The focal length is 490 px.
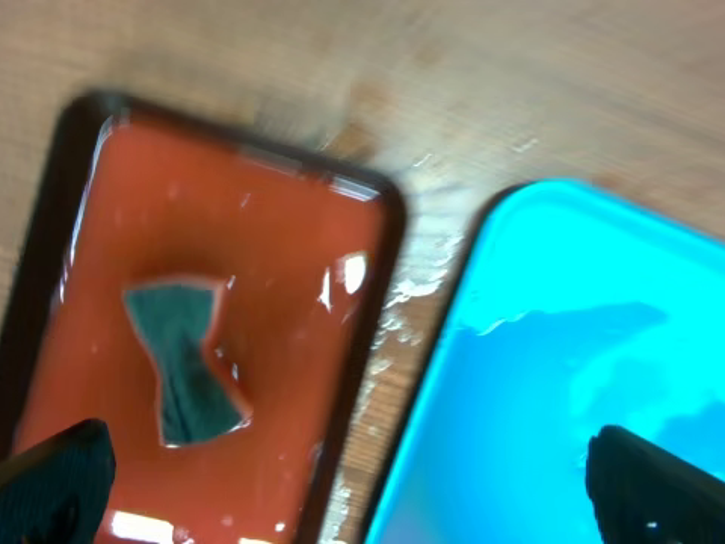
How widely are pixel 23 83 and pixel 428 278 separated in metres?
0.262

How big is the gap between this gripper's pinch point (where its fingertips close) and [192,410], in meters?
0.193

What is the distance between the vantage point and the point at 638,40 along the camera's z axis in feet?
1.078

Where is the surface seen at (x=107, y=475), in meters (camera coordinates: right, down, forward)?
(-0.049, 0.039, 0.093)

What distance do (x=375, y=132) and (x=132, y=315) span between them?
177 millimetres

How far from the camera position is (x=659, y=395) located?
338mm

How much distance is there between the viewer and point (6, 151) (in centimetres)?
27.2

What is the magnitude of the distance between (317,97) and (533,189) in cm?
14.4

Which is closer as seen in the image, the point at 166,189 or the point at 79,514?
the point at 79,514

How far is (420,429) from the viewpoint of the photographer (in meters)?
0.312

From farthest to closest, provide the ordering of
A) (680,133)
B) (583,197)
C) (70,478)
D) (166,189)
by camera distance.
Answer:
(680,133), (583,197), (166,189), (70,478)

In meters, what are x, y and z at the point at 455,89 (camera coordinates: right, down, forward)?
(0.058, -0.115, 0.311)

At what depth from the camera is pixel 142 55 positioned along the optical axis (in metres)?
0.281

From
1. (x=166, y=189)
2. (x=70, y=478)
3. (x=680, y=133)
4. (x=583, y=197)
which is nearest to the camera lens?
(x=70, y=478)

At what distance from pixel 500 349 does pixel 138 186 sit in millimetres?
243

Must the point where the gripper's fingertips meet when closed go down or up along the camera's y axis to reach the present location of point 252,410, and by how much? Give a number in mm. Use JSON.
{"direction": "down", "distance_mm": 50}

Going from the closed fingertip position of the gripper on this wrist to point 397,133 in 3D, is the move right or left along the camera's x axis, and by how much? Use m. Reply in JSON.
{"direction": "right", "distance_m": 0.025}

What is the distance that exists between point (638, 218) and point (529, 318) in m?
0.094

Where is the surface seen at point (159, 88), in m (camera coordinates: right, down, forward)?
(-0.119, -0.107, 0.283)

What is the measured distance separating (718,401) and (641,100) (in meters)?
0.215

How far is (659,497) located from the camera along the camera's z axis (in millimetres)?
76

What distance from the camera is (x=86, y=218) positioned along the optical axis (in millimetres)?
274

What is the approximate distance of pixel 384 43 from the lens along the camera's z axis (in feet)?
0.993

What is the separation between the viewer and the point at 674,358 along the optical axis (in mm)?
339

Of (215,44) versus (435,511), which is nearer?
(215,44)

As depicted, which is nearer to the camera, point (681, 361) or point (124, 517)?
point (124, 517)

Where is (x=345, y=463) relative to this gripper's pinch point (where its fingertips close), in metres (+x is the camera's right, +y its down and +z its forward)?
(-0.008, 0.087, 0.214)
